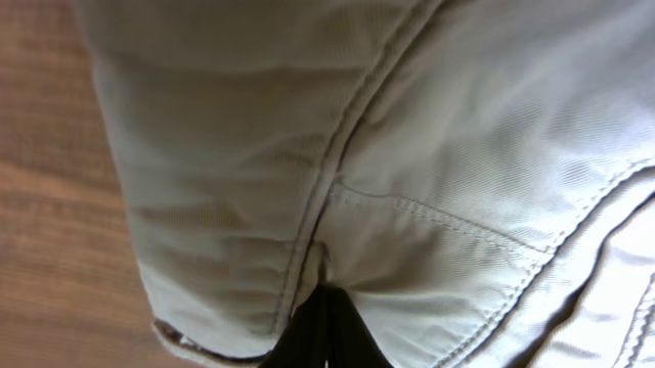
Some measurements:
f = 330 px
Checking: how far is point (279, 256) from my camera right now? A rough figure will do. About 0.11 m
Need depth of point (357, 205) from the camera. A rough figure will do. About 0.10 m
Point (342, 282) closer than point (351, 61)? No
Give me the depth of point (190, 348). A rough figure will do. About 0.13 m
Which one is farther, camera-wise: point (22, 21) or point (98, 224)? Point (98, 224)
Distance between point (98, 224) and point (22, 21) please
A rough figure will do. About 0.06 m
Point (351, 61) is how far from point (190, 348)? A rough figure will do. About 0.13 m
